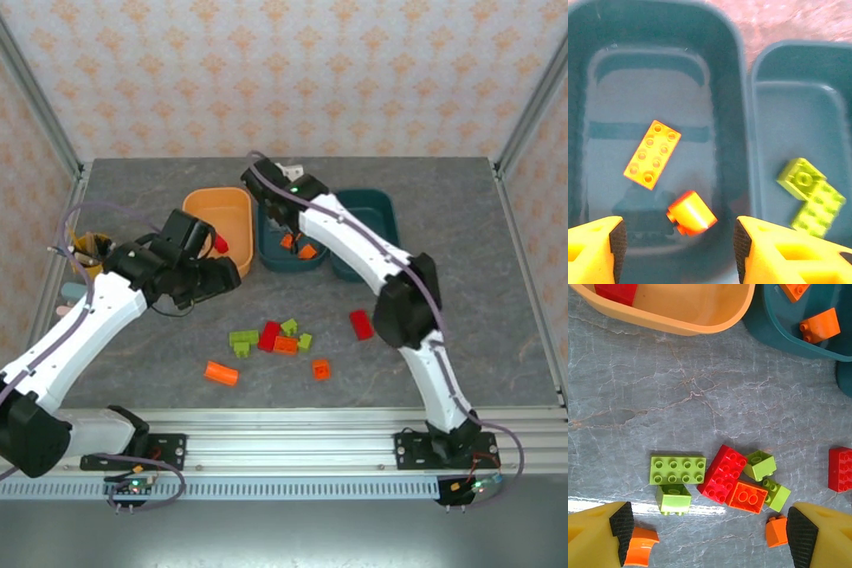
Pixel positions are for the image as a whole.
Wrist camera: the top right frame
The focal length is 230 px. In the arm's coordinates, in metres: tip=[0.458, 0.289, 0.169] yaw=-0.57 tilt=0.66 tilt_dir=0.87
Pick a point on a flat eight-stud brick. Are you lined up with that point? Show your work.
Flat eight-stud brick: pixel (653, 154)
Going straight down, the gripper lands at: (665, 203)
Offset right in the picture ≈ -0.012 m
Offset up in the picture ≈ 0.049 m
Picture right, in the arm's axes = (cos(yaw), sin(yaw)) = (cos(-0.57), sin(-0.57)) = (0.842, -0.540)
Picture up, in the arm's axes = (-sin(yaw), cos(yaw)) = (0.540, 0.842)
Move = offset right × picture right + offset up × picture up = -0.012 × (0.842, -0.540) + 0.049 × (0.540, 0.842) = (0.016, 0.048) m
Goal = tip + move = (0.458, 0.289) + (0.016, 0.048) = (0.474, 0.337) m
Length of the move = √(0.016² + 0.048²) = 0.051 m
Lined up (within 0.02 m)? 0.051 ≥ 0.02, so no
